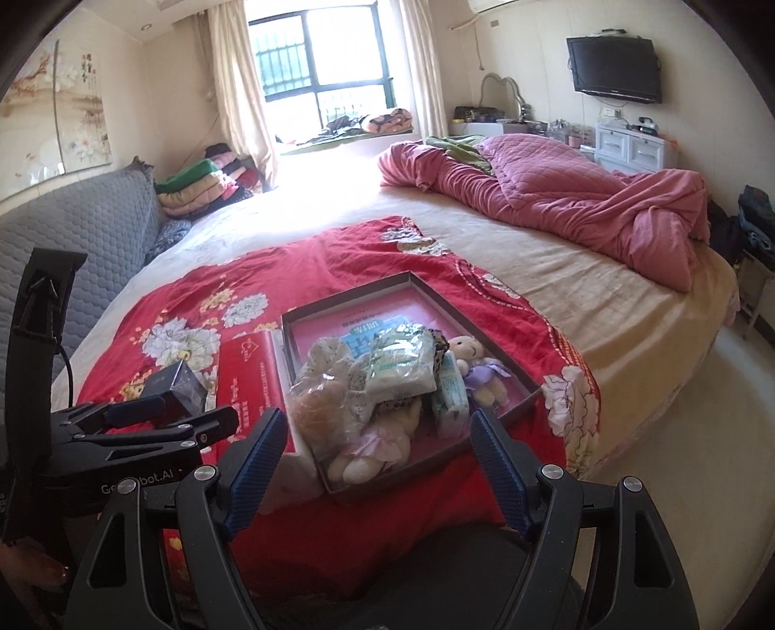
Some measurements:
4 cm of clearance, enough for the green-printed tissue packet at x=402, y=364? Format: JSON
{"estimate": false}
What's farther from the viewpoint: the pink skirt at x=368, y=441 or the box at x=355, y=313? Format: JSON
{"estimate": "box"}
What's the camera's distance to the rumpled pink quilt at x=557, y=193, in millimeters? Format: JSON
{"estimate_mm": 622}
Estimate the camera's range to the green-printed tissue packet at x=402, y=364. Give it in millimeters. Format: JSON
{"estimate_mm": 246}
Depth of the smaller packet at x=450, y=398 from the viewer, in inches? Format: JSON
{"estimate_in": 10}
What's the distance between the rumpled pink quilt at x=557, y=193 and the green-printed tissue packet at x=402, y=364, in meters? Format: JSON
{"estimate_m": 0.70}
